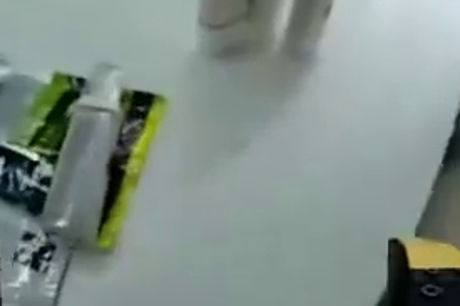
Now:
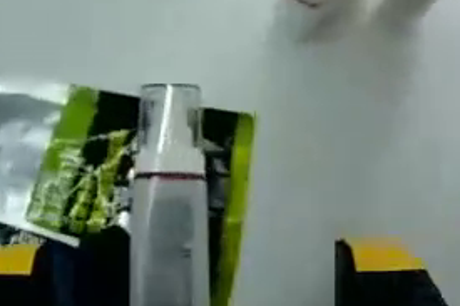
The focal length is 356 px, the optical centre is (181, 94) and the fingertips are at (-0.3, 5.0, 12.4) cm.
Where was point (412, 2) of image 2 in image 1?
[301, 27]
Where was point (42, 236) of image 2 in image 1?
[14, 152]
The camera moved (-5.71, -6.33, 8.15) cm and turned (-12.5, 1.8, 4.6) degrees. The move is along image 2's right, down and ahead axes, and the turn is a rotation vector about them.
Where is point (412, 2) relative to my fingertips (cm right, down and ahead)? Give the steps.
Match in image 1: (301, 27)
Lens distortion: too large to triangulate
Depth ~ 17.6 cm
Right of the camera ~ 13.9 cm
Down from the camera ~ -5.5 cm
Offset = (right, down, depth) - fingertips = (13.9, -5.5, 17.6) - (-0.3, 5.0, 12.4) = (14.2, -10.5, 5.2) cm
Would closing now pinch that exact spot? no
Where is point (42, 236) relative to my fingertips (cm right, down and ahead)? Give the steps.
Match in image 1: (14, 152)
Lens distortion: significant, but it mostly cancels in the depth
Without the rotation = (14, 152) rotated by (12.5, -1.8, -4.6) degrees = (5, 88)
Disparity in y = 88 - 236 = -148 px
Pixels from centre = 88 - 94 = -6 px
Depth = (focal length * move down - pixels from centre * move ahead) / disparity = (356 * (-6.33) - (-6) * 8.15) / (-148) = (-2253.48 - (-48.9)) / (-148) = -2204.58 / (-148) = 14.9 cm
Right of the camera ~ -6.6 cm
Down from the camera ~ 6.7 cm
Offset = (right, down, depth) - fingertips = (-6.6, 6.7, 14.9) - (-0.3, 5.0, 12.4) = (-6.3, 1.7, 2.5) cm
Would closing now pinch that exact spot? no
